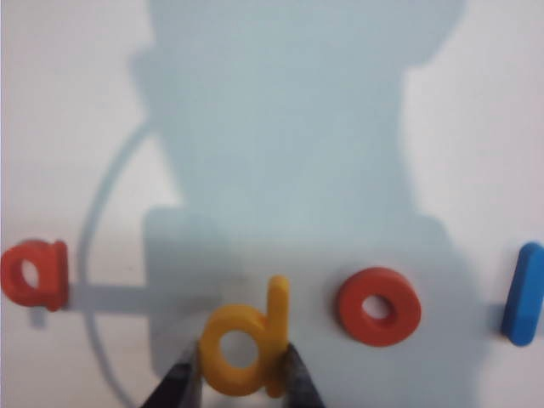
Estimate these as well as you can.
1. how far is the surface at (x=89, y=167) from the surface at (x=410, y=166) in real life
I need it in inches. Number only.
3.8
2. Where along the depth axis is the surface at (x=393, y=274), counting from the camera? I need it in inches. Number only.
4.6
3. Tell me if the surface at (x=410, y=166) is beyond 3 in from the camera. (yes/no)
yes
4. Estimate the distance that separates the surface at (x=393, y=274) and the surface at (x=135, y=235). I need it in inches. Number only.
3.2
5. What is the distance between the camera and the surface at (x=109, y=150)? I need it in inches. Number only.
4.6
6. Camera-to-surface at (x=43, y=229) range? I need it in inches. Number only.
4.9
